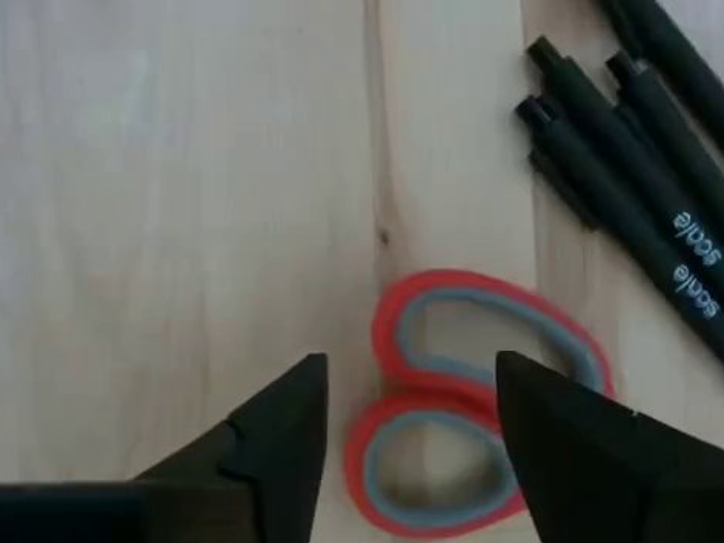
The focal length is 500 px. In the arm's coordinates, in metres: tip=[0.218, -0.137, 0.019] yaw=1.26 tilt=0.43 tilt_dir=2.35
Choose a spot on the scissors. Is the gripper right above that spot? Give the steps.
Scissors: at (445, 397)
Where the gripper would land: (377, 353)
Offset right in the picture ≈ 0.020 m
Offset up in the picture ≈ -0.014 m
Picture right, in the arm's axes = (cos(yaw), sin(yaw)) = (cos(1.26), sin(1.26)) = (0.306, 0.952)
Picture up, in the arm's axes = (-sin(yaw), cos(yaw)) = (-0.952, 0.306)
Move = offset right × picture right + offset up × picture up = 0.020 × (0.306, 0.952) + (-0.014) × (-0.952, 0.306) = (0.019, 0.015) m
Target = tip + move = (0.218, -0.137) + (0.019, 0.015) = (0.237, -0.122) m
Length of the move = √(0.019² + 0.015²) = 0.024 m
Lined up (within 0.02 m)? 0.024 ≥ 0.02, so no
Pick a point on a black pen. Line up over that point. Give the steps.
Black pen: at (667, 202)
Where the gripper would land: (377, 353)
Offset right in the picture ≈ 0.092 m
Offset up in the picture ≈ 0.044 m
Picture right, in the arm's axes = (cos(yaw), sin(yaw)) = (cos(1.26), sin(1.26)) = (0.306, 0.952)
Picture up, in the arm's axes = (-sin(yaw), cos(yaw)) = (-0.952, 0.306)
Move = offset right × picture right + offset up × picture up = 0.092 × (0.306, 0.952) + 0.044 × (-0.952, 0.306) = (-0.014, 0.101) m
Target = tip + move = (0.218, -0.137) + (-0.014, 0.101) = (0.204, -0.036) m
Length of the move = √((-0.014)² + 0.101²) = 0.102 m
Lined up to begin with (within 0.02 m)? 0.102 ≥ 0.02, so no
